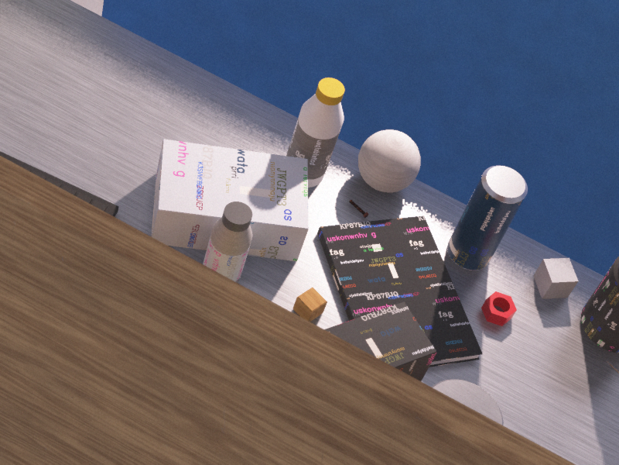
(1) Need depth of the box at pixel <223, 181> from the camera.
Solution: 1.43 meters
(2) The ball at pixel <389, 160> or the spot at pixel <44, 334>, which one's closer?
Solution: The spot at pixel <44, 334>
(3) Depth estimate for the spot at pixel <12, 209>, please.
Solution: 0.75 meters
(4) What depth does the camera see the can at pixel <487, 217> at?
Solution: 1.43 meters
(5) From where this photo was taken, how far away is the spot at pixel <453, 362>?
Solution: 1.42 meters
